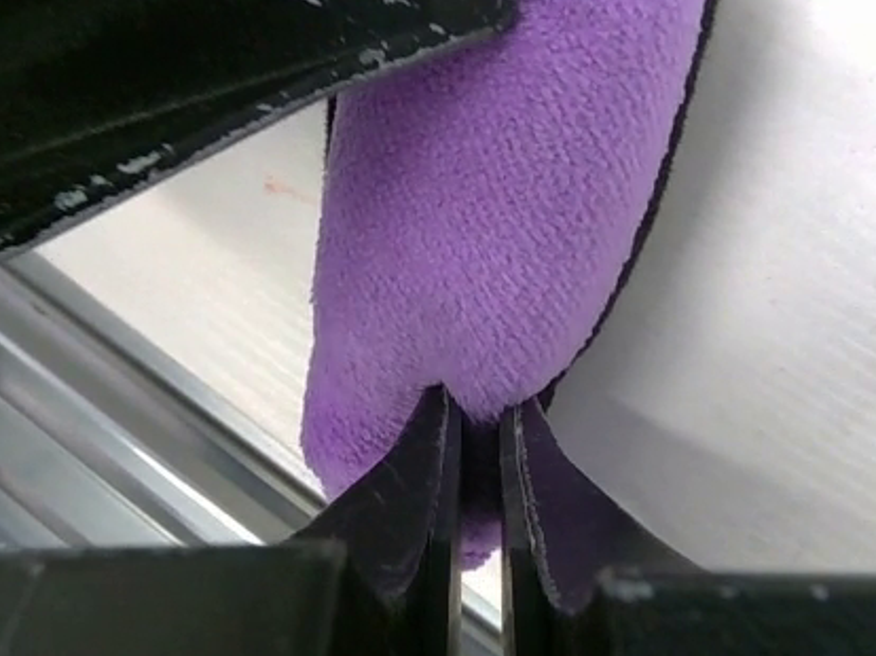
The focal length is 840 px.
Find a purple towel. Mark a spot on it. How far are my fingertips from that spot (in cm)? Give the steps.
Where the fingertips would meet: at (483, 407), depth ≈ 14.9 cm
Purple towel: at (496, 172), depth ≈ 11.4 cm
Forward = object depth - fingertip depth = 11.4 - 14.9 = -3.5 cm
Right of the fingertips ≈ 0.2 cm
Down from the fingertips ≈ -3.6 cm
Straight-line distance = √(forward² + right² + down²) = √((-3.5)² + 0.2² + (-3.6)²) = 5.0 cm
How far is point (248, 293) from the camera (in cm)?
18.9
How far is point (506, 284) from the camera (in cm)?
11.8
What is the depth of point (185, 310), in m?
0.198
